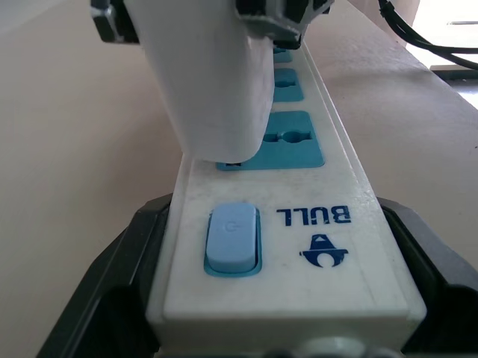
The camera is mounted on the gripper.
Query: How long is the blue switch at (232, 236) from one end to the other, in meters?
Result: about 0.018 m
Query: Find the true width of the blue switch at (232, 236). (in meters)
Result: about 0.012 m
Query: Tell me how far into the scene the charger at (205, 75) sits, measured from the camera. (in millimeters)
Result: about 60 mm
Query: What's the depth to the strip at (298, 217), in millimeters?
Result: about 73 mm
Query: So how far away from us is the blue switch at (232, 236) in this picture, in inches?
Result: about 2.6 in
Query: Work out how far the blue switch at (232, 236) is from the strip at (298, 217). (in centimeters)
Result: about 1.8 cm
